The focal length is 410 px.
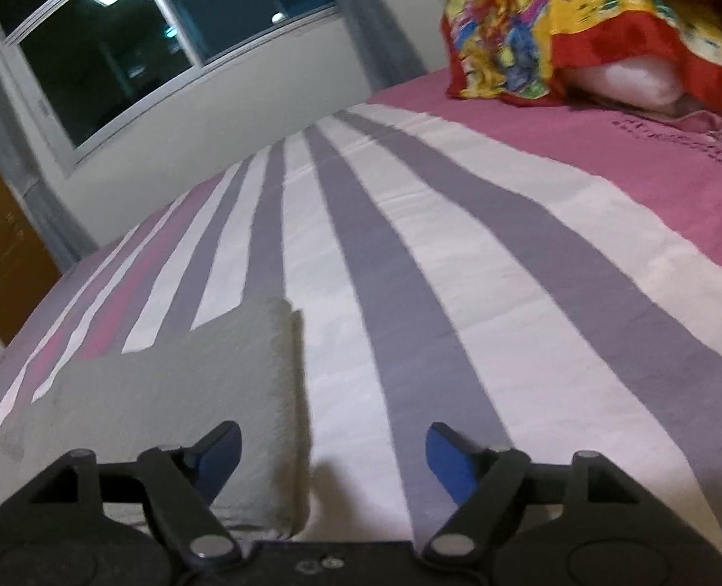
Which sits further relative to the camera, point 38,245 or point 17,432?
point 38,245

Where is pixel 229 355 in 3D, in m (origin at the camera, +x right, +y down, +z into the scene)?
(-0.092, 0.043, 0.268)

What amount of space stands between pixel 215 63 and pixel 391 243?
188.5 centimetres

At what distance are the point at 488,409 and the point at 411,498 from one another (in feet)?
0.158

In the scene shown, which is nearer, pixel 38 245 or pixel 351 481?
pixel 351 481

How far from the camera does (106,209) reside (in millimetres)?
1793

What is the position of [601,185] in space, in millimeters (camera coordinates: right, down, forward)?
(184, -87, 264)

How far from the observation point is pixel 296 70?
5.708 ft

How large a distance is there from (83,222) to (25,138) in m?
0.612

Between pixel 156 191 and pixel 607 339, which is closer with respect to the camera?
pixel 607 339

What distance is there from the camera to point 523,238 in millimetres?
244

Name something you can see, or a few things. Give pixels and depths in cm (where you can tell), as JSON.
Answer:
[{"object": "grey pants", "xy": [191, 389], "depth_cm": 25.4}, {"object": "dark window", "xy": [152, 43]}, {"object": "striped bed sheet", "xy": [509, 301], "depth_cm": 20.2}]

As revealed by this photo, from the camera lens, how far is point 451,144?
45.3 cm

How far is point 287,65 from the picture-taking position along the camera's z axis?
172.3 cm

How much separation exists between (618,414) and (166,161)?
209.6 centimetres

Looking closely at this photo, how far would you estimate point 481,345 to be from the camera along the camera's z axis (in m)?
0.186

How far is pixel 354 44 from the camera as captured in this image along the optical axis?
1727mm

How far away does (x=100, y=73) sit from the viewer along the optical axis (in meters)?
1.533
